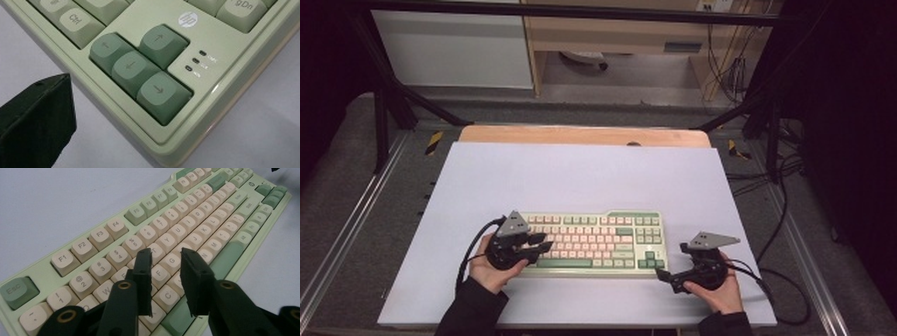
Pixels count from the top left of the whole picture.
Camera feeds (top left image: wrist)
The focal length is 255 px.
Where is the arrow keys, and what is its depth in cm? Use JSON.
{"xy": [142, 64], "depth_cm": 11.5}
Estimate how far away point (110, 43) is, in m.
0.12
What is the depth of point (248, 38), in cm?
11.7
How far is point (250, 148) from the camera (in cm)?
11.6
